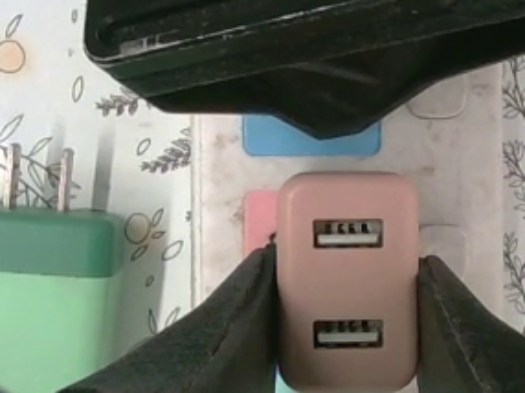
Prompt: After turning the image a quarter turn counterclockwise, would the dusty-pink USB charger plug located at (346, 261) sit below or above the white power strip?
Response: below

Prompt: Would a gripper moving from the white power strip to the dusty-pink USB charger plug located at (346, 261) need to go rightward in the frame?
Response: no

Prompt: Starting a slow downward pan at the top of the picture, which would a viewer see before the other: the green plug located at (24, 280) or the white power strip?
Response: the white power strip

